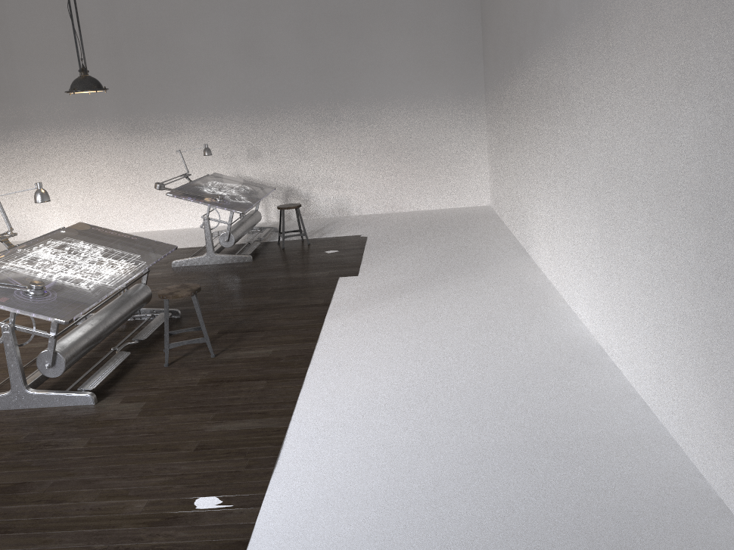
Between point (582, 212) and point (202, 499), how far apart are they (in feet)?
10.5

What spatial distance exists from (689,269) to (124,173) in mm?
9263

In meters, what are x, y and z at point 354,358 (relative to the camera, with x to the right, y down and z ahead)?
(-0.09, 0.59, 4.79)

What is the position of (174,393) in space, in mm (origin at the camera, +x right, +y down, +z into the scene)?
(-1272, 777, 4497)

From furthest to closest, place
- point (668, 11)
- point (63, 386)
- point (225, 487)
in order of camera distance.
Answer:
point (63, 386) → point (225, 487) → point (668, 11)

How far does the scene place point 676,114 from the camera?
299cm

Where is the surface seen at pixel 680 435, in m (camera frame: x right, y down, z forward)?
(1.53, 0.78, 3.32)

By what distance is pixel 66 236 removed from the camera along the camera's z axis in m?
5.62

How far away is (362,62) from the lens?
9.84 metres

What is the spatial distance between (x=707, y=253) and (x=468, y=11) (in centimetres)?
773

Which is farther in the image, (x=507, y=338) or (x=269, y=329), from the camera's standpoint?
(x=269, y=329)

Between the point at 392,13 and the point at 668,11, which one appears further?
the point at 392,13

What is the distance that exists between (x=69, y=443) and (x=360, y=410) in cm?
169

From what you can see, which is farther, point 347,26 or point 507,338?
point 347,26

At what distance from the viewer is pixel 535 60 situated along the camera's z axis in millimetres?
5995

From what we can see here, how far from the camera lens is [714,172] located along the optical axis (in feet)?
8.77

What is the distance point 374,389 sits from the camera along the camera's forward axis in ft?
14.0

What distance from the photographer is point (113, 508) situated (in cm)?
326

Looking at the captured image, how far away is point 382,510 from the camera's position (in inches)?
121

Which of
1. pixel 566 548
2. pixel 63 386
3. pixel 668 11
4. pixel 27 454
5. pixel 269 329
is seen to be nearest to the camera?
pixel 566 548

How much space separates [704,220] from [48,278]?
13.5ft

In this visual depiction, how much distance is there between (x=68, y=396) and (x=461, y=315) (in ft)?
9.67

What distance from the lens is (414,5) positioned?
9.59 meters
